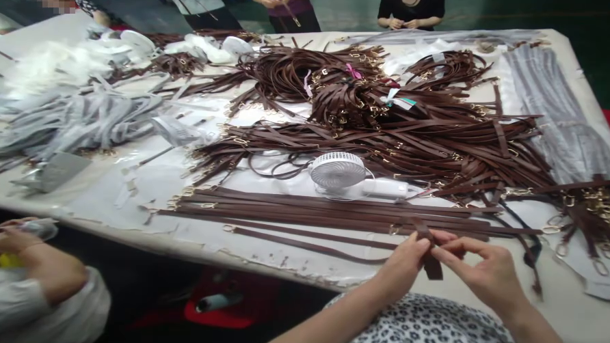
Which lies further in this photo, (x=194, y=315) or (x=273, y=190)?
(x=194, y=315)

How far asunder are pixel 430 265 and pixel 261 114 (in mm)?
1148

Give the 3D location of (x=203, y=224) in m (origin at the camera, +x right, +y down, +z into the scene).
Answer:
(-0.327, 0.242, 0.876)

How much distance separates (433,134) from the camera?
2.319ft

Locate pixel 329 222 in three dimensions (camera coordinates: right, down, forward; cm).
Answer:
(8.3, 22.2, 71.6)

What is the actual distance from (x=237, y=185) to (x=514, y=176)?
998 millimetres

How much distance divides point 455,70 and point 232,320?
1.727m

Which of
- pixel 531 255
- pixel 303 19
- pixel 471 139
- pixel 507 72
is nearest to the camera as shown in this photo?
pixel 531 255

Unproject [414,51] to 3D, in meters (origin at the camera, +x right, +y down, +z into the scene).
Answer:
(0.651, -0.974, 1.135)

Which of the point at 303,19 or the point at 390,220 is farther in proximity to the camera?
the point at 303,19

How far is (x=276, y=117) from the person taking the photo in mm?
1139

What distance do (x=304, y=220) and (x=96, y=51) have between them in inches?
107.02

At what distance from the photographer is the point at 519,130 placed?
0.621 metres

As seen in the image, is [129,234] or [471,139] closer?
[471,139]

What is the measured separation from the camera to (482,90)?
82.7cm

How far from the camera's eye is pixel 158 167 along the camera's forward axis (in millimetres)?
1204

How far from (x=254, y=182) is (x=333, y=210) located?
1.159ft

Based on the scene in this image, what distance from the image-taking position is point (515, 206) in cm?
52.8

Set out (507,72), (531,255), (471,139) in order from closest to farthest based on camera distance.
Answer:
(531,255)
(471,139)
(507,72)

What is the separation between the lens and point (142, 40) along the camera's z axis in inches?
80.70

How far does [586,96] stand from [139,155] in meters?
2.169

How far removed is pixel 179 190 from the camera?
3.438ft

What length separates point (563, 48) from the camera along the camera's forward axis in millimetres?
845
